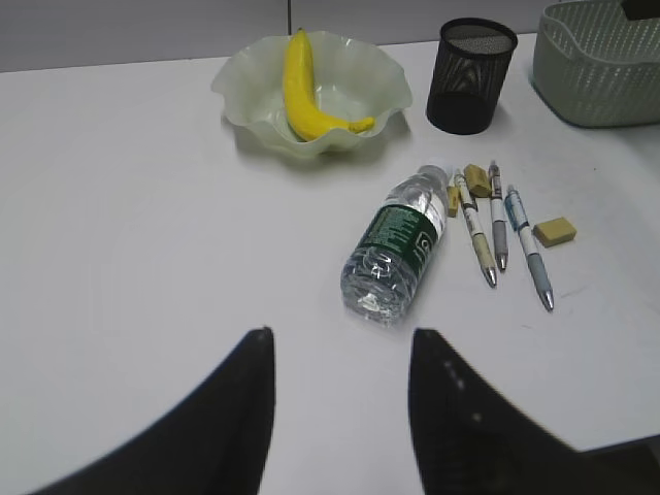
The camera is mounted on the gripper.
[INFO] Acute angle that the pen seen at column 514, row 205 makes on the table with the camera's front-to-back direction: 2 deg
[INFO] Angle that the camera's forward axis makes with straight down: 41 deg
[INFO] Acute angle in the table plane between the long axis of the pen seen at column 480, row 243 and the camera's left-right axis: 87 deg
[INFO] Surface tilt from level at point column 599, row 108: 81 deg
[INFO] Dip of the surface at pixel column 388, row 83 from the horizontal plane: 52 deg
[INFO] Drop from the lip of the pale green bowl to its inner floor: 5.2cm
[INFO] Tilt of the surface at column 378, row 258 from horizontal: 14 deg
